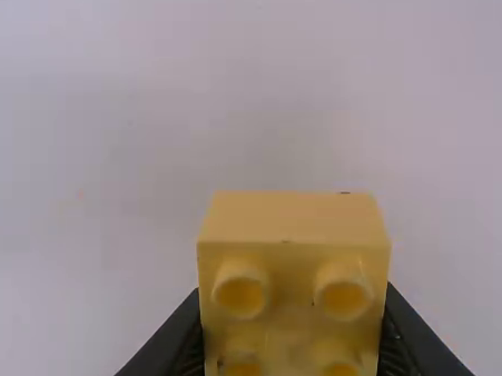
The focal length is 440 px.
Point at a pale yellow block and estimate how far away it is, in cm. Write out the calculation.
Pixel: (293, 263)
Edge pixels: (200, 298), (384, 298)
Size in pixels = 384 - 200 = 184 px
Physical size ≈ 3.3 cm
Depth = focal length × physical size / size in pixels = 440 × 3.3 / 184 = 7.9 cm
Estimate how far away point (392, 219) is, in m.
0.154
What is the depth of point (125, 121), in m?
0.154
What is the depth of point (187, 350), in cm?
6.8
